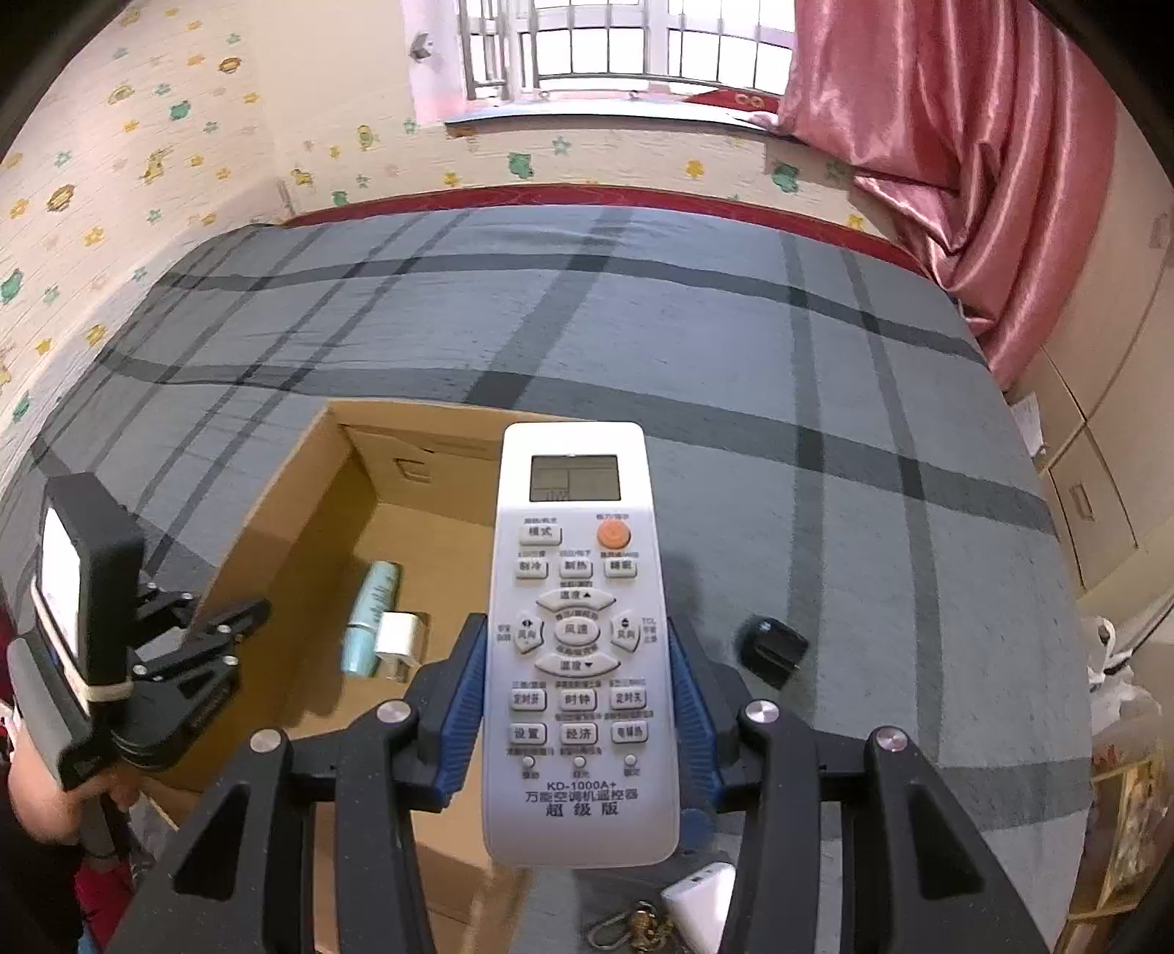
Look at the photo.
**Question:** Width across the white remote control, please. I need it in centimetres. Leave out the unit.
**Answer:** 4.4

**Question:** how far apart the white remote control at 580,740 and the cardboard box at 397,481
I need it in centimetres. Leave out the unit.
**Answer:** 29.1

**Question:** How far away from the viewer does the white remote control sit? I need it in centimetres. Leave out the unit.
**Answer:** 9.4

**Question:** Report the depth value at the cardboard box. I need it in centimetres. Leave out the unit.
**Answer:** 33.6

